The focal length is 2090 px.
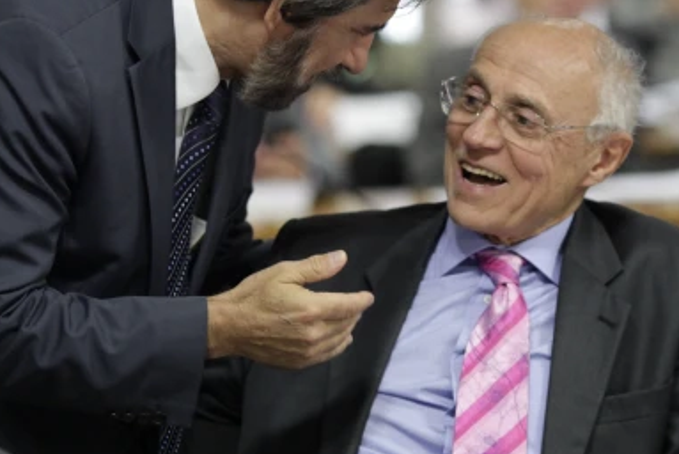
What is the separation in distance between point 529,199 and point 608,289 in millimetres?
166

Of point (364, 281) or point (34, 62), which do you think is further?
point (364, 281)

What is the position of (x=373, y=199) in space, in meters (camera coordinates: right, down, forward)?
(0.10, -0.08, 6.06)

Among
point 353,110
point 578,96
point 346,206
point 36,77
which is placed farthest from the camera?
point 353,110

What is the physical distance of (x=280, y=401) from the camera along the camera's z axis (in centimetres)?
273

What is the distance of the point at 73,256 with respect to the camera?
2.49 meters

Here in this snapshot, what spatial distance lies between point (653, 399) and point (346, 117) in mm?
7260

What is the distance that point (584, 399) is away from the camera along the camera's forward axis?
2.64 m

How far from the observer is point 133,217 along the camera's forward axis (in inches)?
98.0

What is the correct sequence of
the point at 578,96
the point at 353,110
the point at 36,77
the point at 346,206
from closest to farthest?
the point at 36,77 < the point at 578,96 < the point at 346,206 < the point at 353,110

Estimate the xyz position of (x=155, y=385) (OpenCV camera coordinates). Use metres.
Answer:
(-0.21, 0.18, 2.37)

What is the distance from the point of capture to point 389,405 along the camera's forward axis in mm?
2739

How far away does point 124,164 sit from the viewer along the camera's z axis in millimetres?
2455

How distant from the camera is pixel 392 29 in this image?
35.4ft

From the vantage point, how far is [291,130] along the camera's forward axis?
283 inches

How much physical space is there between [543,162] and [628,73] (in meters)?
0.21

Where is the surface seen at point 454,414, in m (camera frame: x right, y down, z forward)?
(0.15, 0.24, 2.69)

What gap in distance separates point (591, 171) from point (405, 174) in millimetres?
4046

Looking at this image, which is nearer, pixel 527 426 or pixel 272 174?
pixel 527 426

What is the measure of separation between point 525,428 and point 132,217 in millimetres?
582

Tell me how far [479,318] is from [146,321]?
567 millimetres

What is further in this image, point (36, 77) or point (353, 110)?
point (353, 110)

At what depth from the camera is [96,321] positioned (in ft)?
7.72
